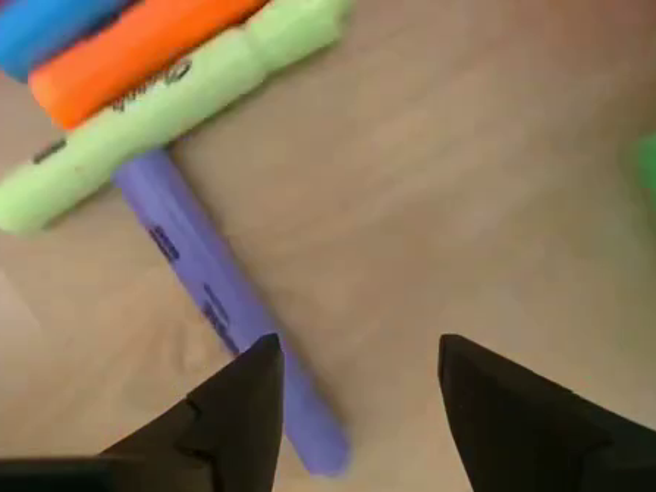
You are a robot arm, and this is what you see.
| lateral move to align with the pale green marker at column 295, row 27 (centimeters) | left by 1.5 |
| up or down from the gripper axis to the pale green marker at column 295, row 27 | up |
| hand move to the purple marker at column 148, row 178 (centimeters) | left by 5.8; up by 3.3; forward by 4.2 |
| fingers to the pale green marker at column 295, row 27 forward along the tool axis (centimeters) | 5.1 |
